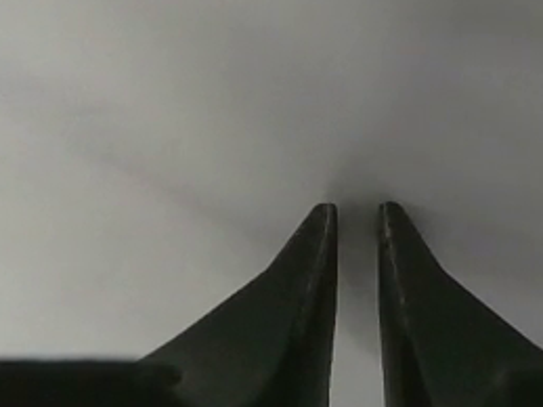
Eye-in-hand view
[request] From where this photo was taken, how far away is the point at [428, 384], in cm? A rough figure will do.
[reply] 7 centimetres
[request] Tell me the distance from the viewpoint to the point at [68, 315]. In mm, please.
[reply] 188 millimetres
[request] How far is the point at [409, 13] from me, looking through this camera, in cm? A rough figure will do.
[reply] 13 centimetres
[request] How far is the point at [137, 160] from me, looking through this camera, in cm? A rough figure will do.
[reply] 16 centimetres
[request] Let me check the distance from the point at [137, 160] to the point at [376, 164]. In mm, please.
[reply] 46 millimetres
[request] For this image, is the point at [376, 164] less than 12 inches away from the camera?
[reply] Yes
